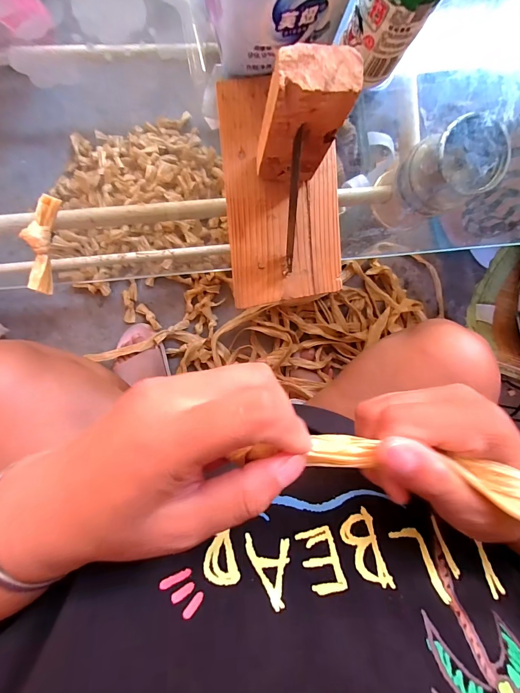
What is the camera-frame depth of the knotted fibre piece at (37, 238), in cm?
26.2
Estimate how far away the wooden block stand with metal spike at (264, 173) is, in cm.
21.1
